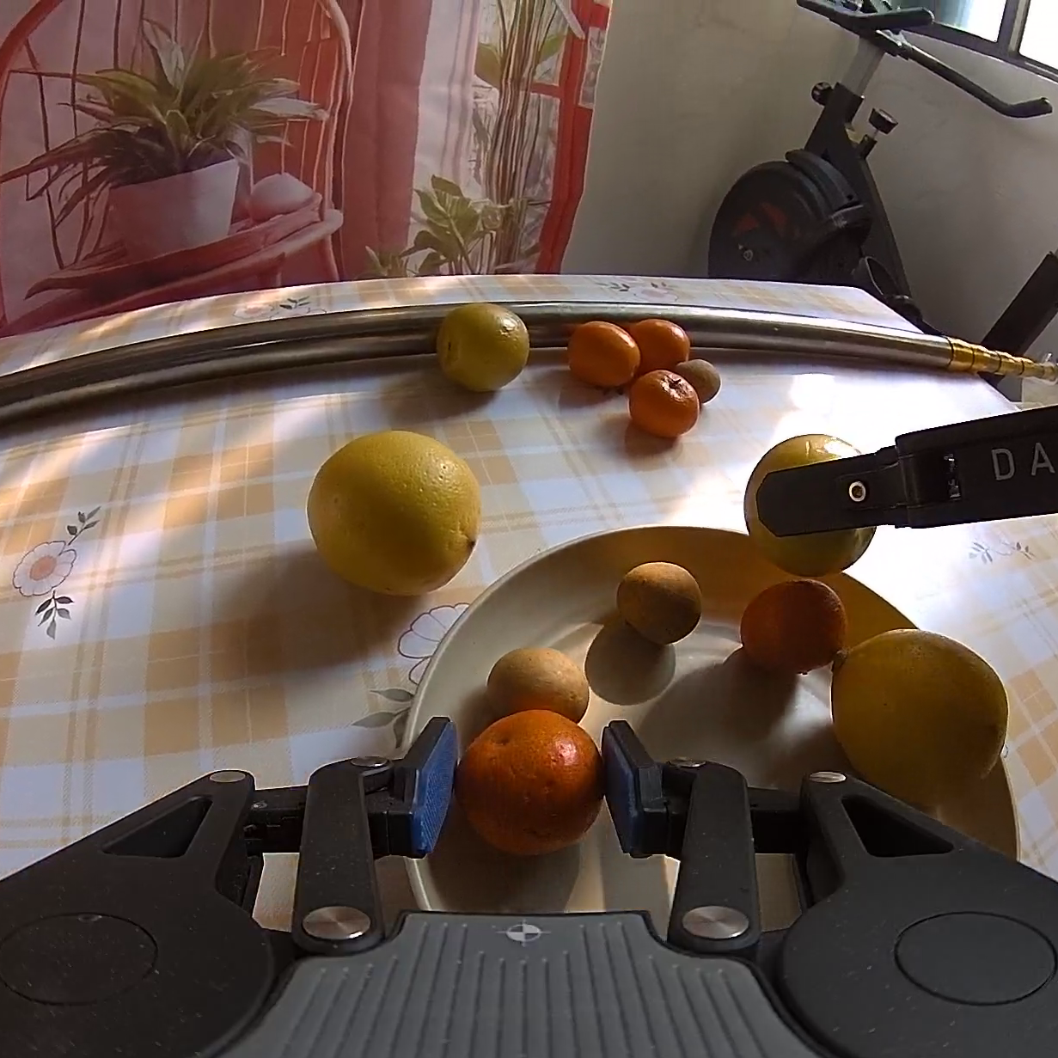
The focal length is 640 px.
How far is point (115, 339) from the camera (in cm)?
34.4
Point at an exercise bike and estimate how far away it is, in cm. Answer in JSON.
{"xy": [806, 215], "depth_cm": 104.8}
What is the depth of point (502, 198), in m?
0.839
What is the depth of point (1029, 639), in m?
0.255
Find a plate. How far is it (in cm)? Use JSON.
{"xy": [692, 696], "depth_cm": 20.9}
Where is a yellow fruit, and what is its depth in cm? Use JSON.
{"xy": [391, 502], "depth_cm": 19.4}
